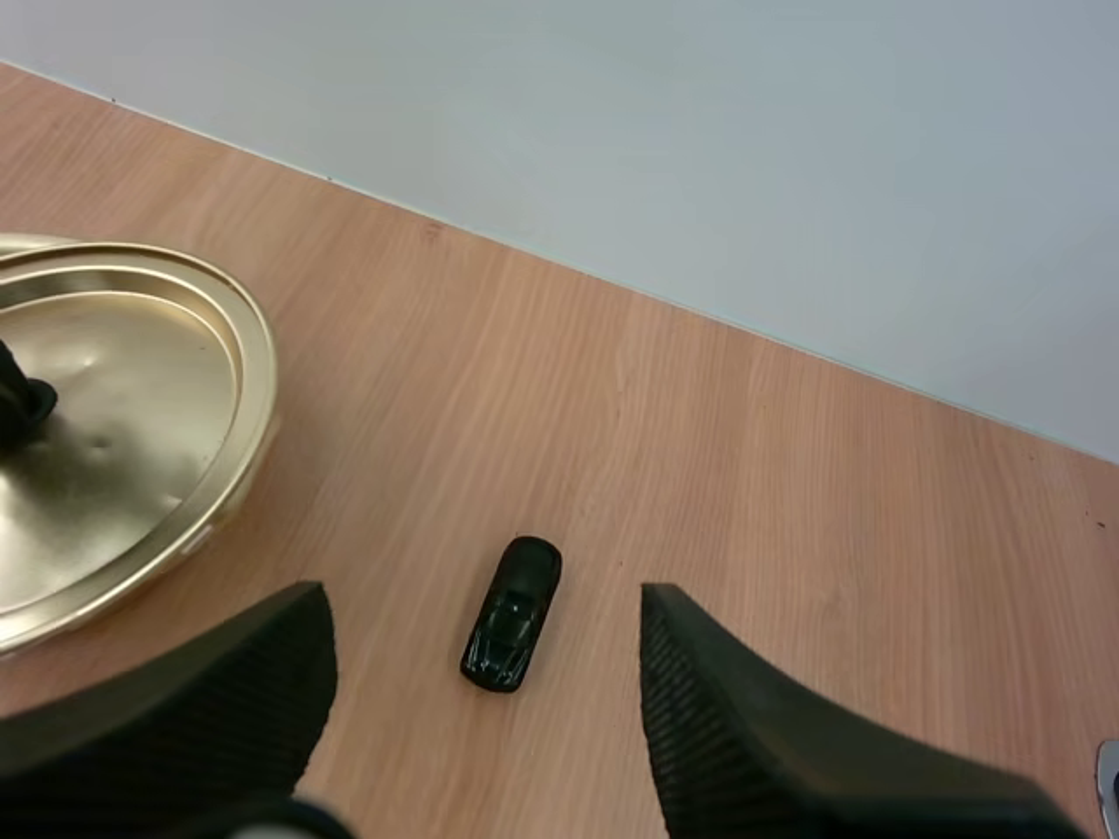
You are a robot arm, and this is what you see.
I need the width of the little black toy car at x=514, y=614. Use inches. 1.1 in
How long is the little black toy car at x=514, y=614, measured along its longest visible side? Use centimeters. 6.7 cm
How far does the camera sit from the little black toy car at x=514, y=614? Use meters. 0.288 m
